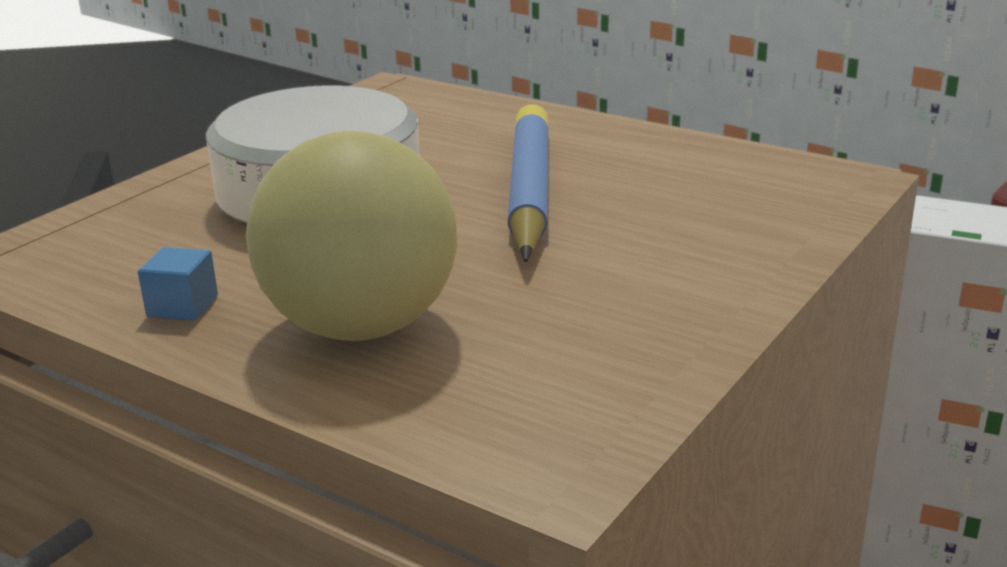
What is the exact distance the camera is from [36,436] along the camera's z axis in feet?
1.31

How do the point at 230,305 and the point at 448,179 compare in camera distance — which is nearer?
the point at 230,305

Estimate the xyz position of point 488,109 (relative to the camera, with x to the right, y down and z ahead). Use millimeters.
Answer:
(-8, -86, 576)

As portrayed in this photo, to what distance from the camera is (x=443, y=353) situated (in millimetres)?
371

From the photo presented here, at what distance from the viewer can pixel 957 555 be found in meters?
0.73

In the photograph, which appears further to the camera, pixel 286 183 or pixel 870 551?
pixel 870 551

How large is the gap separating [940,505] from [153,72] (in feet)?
13.90

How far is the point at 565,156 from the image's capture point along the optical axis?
519 millimetres

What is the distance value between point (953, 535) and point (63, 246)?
0.56 meters

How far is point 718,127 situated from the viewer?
11.113 ft

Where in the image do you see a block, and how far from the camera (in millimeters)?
(178, 283), 387 millimeters

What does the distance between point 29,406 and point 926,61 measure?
2876 mm

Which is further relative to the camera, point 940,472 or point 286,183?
point 940,472

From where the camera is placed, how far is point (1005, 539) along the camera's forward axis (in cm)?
71.3

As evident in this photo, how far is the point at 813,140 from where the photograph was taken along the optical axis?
10.526 feet

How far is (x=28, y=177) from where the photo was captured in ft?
11.73

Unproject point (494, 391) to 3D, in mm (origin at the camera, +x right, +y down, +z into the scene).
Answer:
(-3, 33, 351)

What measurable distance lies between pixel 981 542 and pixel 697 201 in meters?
0.38
